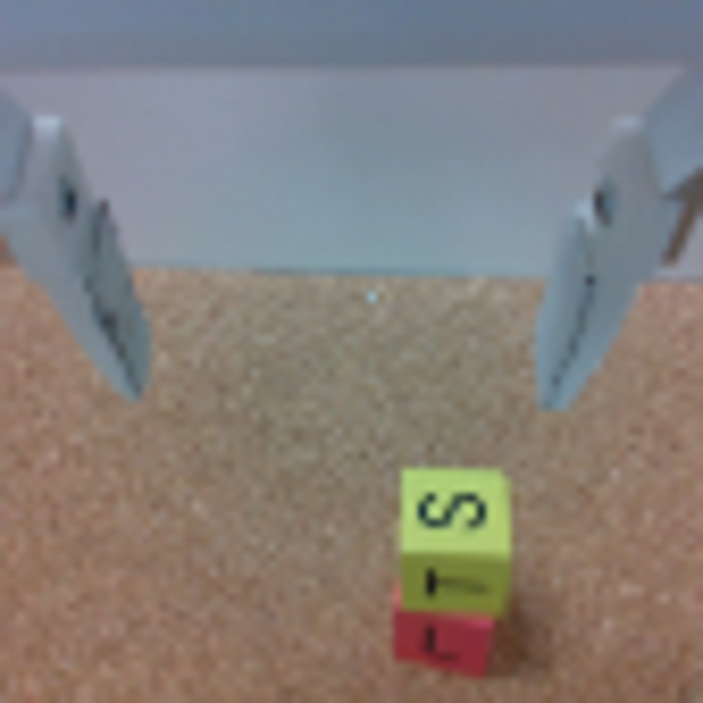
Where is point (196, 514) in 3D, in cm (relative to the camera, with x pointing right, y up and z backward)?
(-6.8, -6.8, -36.7)

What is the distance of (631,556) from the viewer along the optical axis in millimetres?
348

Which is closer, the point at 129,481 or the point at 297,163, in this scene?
the point at 129,481

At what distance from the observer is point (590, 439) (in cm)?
39.2

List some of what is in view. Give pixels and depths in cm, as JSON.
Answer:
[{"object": "red block", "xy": [447, 631], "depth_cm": 30.0}]

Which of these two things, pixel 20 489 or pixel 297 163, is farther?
pixel 297 163

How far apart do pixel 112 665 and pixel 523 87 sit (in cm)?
34.9

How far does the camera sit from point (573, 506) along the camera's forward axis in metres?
0.366

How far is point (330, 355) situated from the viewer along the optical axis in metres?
0.434

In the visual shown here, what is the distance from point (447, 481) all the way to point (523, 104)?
265 mm

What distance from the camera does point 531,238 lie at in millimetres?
495

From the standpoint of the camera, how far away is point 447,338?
1.446ft

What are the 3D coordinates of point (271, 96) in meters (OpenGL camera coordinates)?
(-0.047, 0.137, -0.469)

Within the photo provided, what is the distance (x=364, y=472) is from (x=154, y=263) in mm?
190

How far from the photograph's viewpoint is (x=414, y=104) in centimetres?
47.1

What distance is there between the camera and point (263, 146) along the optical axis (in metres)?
0.480

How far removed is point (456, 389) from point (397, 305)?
67mm

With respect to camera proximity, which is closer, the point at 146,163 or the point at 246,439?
the point at 246,439
